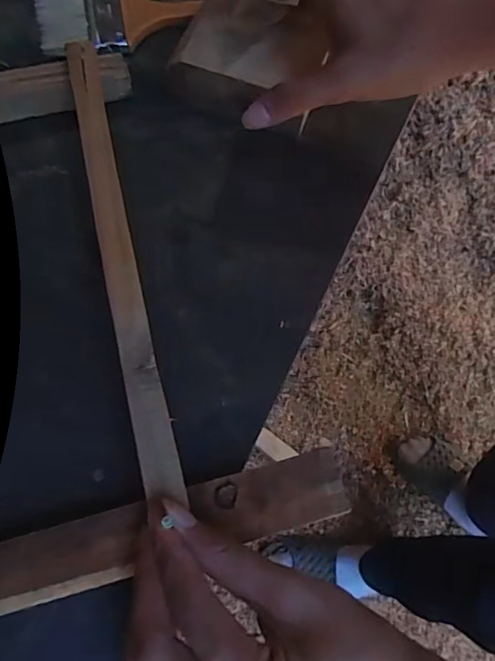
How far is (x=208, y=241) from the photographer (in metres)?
0.346

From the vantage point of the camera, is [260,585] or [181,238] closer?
[260,585]

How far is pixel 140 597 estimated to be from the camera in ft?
0.732

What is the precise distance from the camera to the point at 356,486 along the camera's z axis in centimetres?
101.2

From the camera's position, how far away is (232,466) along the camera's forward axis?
293 millimetres

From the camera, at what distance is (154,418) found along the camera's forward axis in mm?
268

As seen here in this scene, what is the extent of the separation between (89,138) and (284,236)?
0.144 m

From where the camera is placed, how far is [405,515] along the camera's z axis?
0.996m

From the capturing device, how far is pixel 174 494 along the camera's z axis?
256 millimetres

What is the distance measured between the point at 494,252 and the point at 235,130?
0.873 meters

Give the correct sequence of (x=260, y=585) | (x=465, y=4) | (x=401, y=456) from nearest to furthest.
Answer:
(x=260, y=585) < (x=465, y=4) < (x=401, y=456)

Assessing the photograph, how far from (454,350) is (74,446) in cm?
92.3

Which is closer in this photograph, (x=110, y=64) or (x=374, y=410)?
(x=110, y=64)

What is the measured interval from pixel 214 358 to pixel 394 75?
19.8 cm

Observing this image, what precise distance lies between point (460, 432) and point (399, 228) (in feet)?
1.442

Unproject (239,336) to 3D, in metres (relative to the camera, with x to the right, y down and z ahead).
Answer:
(-0.005, 0.004, 0.323)

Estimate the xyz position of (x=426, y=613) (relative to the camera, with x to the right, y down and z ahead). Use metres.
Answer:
(0.260, 0.411, 0.743)

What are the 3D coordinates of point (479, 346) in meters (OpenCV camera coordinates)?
(0.477, 0.032, 1.052)

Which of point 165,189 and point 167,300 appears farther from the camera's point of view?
point 165,189

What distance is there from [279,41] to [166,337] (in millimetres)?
235

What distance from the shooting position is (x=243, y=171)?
0.374 m

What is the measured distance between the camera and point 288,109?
32.8cm

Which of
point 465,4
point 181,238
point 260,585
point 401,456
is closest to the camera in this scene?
point 260,585
